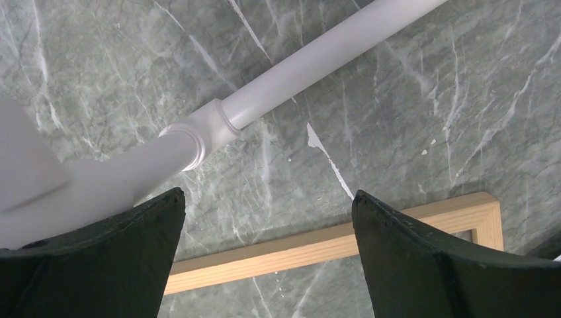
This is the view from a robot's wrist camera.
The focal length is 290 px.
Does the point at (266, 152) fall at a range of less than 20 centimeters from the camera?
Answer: No
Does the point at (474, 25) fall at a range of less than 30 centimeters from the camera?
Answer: Yes
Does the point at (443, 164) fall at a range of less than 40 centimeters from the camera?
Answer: Yes
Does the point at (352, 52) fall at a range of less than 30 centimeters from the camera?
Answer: Yes
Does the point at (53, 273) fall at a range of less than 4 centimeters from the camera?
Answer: No
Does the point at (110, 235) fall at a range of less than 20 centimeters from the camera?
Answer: Yes
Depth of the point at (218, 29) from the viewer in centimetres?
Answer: 21.4 centimeters
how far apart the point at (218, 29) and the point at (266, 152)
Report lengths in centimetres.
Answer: 10.2 centimeters
